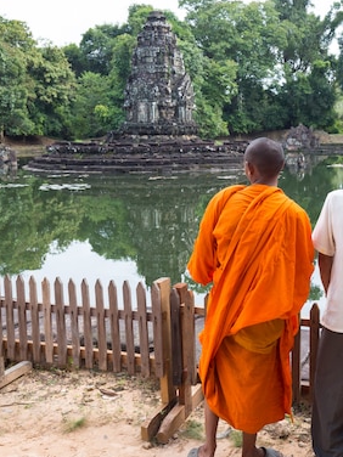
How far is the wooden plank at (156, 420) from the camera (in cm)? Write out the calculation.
Edges: (173, 399), (148, 442)
Real span ≈ 26.8 cm
Span in the image = √((173 − 148)² + (442 − 399)²) = 50 px
Focal length ≈ 560 px
Distance = focal length × real span ÷ span in the image = 560 × 26.8 ÷ 50 = 300.2 cm
